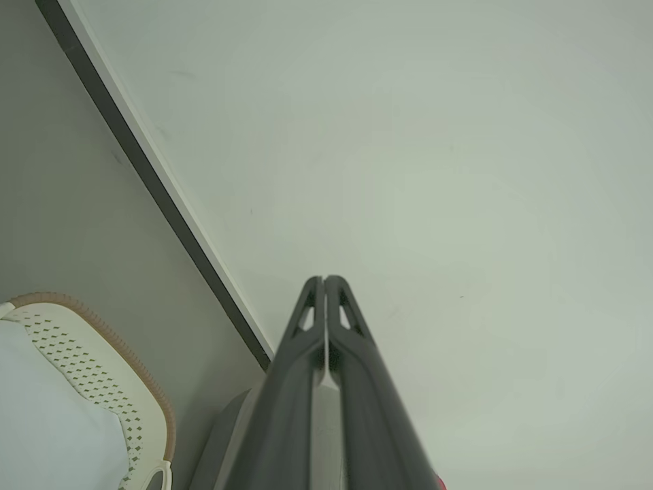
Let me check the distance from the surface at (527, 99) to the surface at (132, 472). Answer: around 81.8 centimetres
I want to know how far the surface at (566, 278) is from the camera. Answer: around 71.3 centimetres
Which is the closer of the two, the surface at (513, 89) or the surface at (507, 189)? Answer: the surface at (513, 89)
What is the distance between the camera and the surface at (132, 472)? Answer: around 41.7 centimetres
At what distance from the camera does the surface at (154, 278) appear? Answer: around 65.7 centimetres
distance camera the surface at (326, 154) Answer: around 62.7 centimetres
